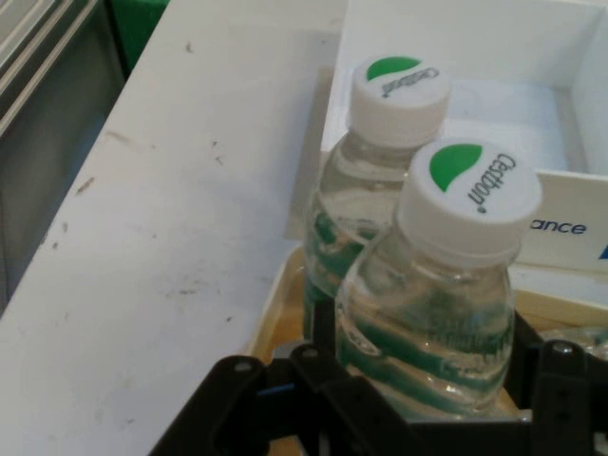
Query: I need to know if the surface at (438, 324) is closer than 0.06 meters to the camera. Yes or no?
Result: No.
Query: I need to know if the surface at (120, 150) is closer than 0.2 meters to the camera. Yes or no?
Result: No.
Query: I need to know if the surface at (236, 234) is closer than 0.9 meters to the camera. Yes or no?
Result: Yes.
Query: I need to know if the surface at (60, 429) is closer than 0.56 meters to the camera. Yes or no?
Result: Yes.
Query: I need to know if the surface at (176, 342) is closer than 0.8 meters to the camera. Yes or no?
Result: Yes.
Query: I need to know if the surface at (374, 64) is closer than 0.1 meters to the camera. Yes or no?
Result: No.
